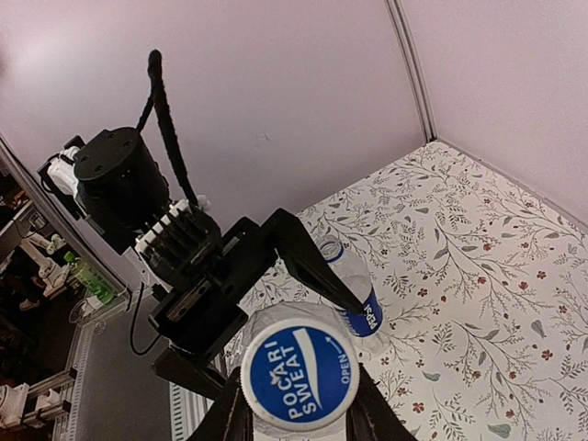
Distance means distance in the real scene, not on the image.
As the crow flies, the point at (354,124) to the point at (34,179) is 86.0cm.
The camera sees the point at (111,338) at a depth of 73.2cm.
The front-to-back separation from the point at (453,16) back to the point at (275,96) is 20.8cm.
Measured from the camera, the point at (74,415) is 55.2cm away.
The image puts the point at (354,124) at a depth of 79.6cm.
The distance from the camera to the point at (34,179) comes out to 60.6cm.
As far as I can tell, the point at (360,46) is 69.1cm from the camera.
